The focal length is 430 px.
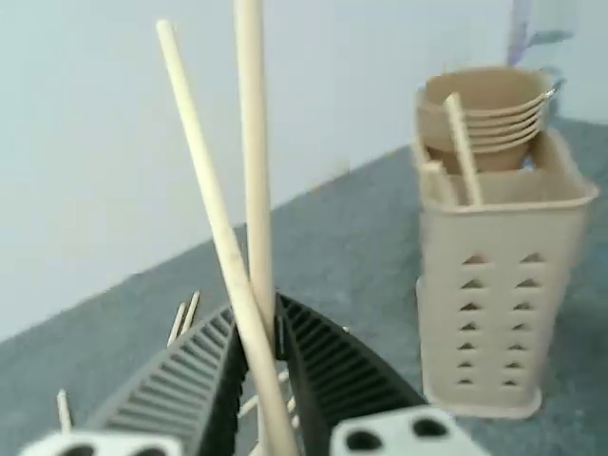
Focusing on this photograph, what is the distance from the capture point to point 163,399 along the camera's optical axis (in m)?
0.085

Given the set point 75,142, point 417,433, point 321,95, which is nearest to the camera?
point 417,433

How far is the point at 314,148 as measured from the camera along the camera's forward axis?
64.7cm

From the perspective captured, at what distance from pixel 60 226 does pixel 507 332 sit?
46.0cm

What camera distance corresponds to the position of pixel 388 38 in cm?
63.3

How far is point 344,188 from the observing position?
0.667 meters

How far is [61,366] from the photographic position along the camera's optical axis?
45.3 centimetres

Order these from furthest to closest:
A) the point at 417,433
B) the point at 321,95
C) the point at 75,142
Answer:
the point at 321,95, the point at 75,142, the point at 417,433

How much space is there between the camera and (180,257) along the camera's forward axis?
0.579m

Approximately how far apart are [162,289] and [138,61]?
0.264 m

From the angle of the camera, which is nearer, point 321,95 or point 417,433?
point 417,433

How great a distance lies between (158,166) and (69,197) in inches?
3.99

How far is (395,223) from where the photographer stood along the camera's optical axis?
600 mm

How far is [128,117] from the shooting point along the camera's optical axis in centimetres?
47.7

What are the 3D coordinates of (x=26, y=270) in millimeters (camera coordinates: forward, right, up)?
(490, -305, -52)

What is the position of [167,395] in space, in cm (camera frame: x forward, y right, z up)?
(8.6, -2.5, -3.4)

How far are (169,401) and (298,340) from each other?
0.034 meters

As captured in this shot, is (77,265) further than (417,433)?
Yes

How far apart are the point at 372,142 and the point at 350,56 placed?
154 mm

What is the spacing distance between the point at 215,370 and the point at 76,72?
1.412 ft

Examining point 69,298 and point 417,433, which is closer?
point 417,433

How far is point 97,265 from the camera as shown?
0.536 m

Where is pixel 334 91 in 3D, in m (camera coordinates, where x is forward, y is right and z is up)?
(0.622, 0.056, 0.190)
